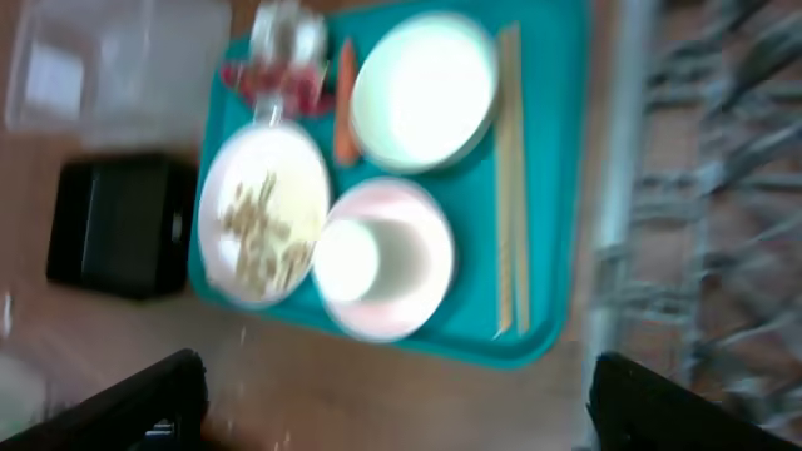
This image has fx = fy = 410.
Prompt: Say the move that gets the fingers lined up with the white bowl at 427,79. Use a full sentence.
Response: Lining up the fingers on the white bowl at 427,79 means moving them 0.9 inches to the right and 1.6 inches up.

Prompt: How far is the small white cup from my fingertips? Use a full sentence.
Response: From the fingertips, the distance to the small white cup comes to 7.0 inches.

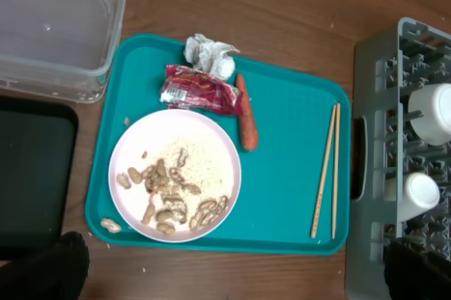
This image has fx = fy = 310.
Prompt: How far is the white plate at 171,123 from my fingertips? Use a full sentence.
Response: From the fingertips, the distance to the white plate comes to 14.9 inches.

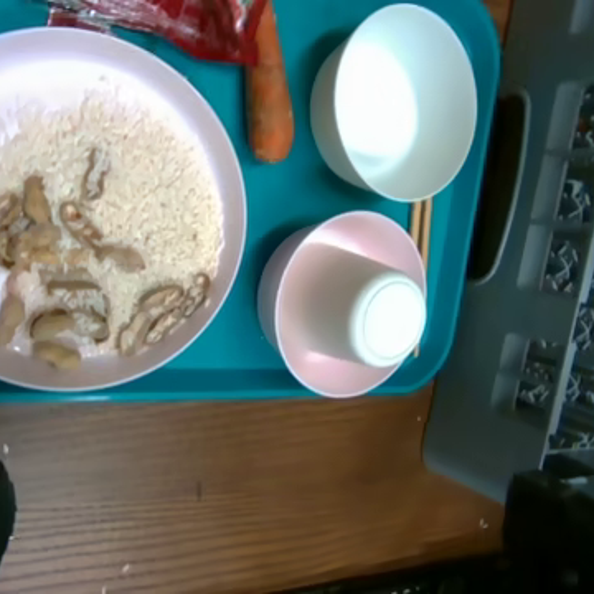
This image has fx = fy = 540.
Prompt: How far is the white plate at 33,66 from my fingertips? Use a full sentence.
Response: From the fingertips, the distance to the white plate at 33,66 comes to 9.9 inches.

